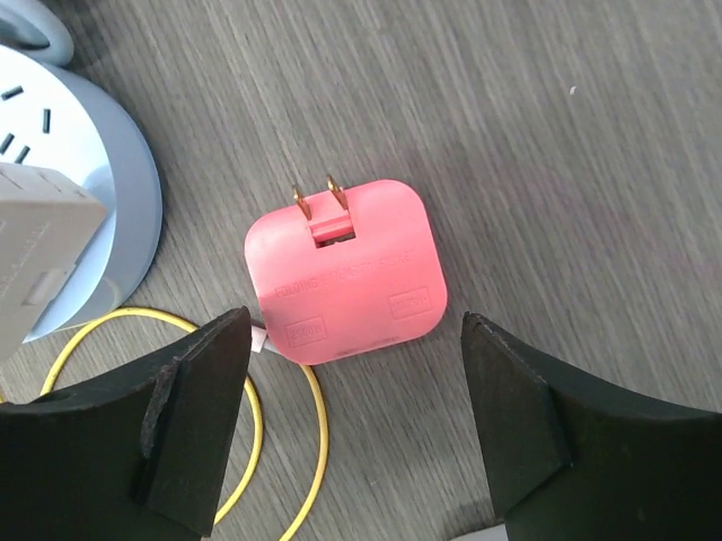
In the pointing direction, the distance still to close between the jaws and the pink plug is 0.5 in.
